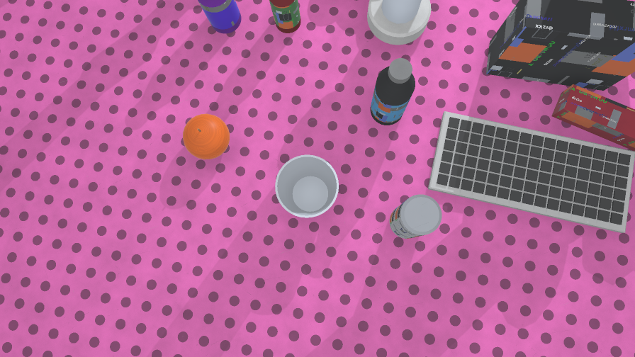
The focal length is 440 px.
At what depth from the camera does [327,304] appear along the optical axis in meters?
0.687

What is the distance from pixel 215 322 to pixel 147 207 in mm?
217

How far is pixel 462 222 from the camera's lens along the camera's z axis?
70.0 centimetres

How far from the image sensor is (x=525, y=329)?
0.669m

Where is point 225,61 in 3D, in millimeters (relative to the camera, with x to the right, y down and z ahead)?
(-158, -202, 763)

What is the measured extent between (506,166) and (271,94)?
0.397 meters

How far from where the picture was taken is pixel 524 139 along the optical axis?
70.1cm

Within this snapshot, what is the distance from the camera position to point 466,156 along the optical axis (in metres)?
0.703

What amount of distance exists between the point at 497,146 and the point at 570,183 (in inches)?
4.84

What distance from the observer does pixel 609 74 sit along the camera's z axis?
67.1 cm

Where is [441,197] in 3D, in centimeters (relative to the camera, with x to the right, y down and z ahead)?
(19.7, 3.1, 70.8)

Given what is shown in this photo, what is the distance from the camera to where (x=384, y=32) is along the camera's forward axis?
0.726m

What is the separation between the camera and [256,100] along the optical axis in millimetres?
749

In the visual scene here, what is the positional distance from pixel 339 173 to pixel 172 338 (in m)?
0.367

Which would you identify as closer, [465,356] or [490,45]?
[465,356]

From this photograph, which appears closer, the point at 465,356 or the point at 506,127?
the point at 465,356

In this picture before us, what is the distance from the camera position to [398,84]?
1.943ft

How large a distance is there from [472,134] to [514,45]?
0.145 m

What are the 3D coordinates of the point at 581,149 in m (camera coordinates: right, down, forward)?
(0.415, -0.046, 0.696)

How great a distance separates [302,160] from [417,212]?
185 mm
